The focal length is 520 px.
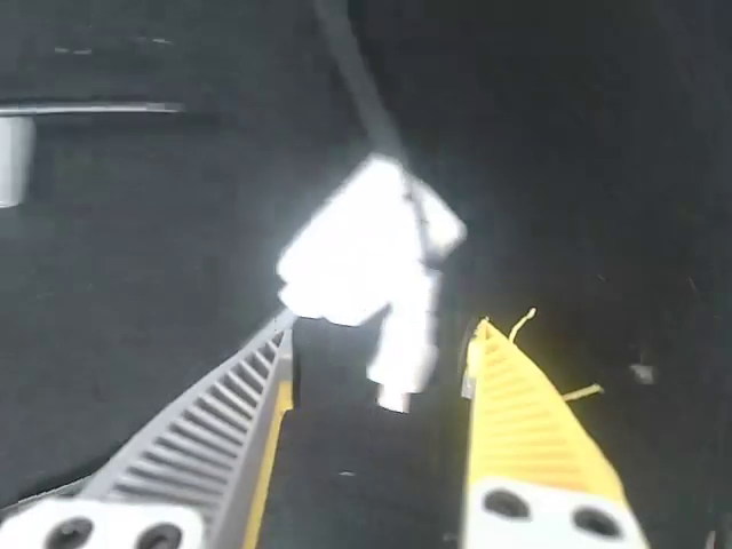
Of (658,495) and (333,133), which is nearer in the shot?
(333,133)

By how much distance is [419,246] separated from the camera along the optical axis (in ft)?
0.547

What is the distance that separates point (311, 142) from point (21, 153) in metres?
0.089

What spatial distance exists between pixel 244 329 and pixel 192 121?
6.9 centimetres

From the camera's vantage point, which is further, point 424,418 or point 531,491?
point 424,418

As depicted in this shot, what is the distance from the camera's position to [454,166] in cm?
16.7

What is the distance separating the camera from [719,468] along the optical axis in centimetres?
19.1

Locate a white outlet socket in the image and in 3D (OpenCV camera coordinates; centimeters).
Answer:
[364,255], at (0.4, -0.4, 16.6)

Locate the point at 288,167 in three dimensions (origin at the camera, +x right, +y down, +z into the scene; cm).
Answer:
(-2.0, -3.1, 16.4)

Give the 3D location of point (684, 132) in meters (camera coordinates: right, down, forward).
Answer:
(0.106, -0.043, 0.167)

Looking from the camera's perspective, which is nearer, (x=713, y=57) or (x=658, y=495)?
(x=713, y=57)

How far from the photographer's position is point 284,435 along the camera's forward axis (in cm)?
18.4

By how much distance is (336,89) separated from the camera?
160 millimetres

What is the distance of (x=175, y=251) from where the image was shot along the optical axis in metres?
0.169

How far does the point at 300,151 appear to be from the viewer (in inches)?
6.44

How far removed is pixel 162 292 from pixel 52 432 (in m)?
0.065

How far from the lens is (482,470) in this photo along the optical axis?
83mm

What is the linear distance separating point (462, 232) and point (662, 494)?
0.411 feet
